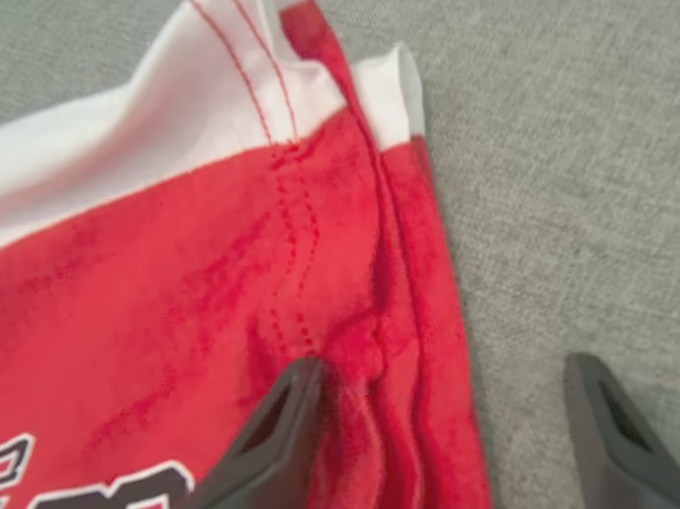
<question>I want to know how far the spot at pixel (627, 99) is from the camera. (Unit: cm) Digits only.</question>
<answer>10.6</answer>
<question>In this image, which is closer: the spot at pixel (10, 266) or the spot at pixel (630, 130)?</question>
<answer>spot at pixel (630, 130)</answer>
<question>Can you tell how far the spot at pixel (618, 120) is from the camera? (Unit: cm) Digits only.</question>
<answer>10.5</answer>
<question>How far is it from the spot at pixel (627, 99) over to the spot at pixel (618, 120)? (Unit: cm) Digits only.</question>
<answer>0.5</answer>
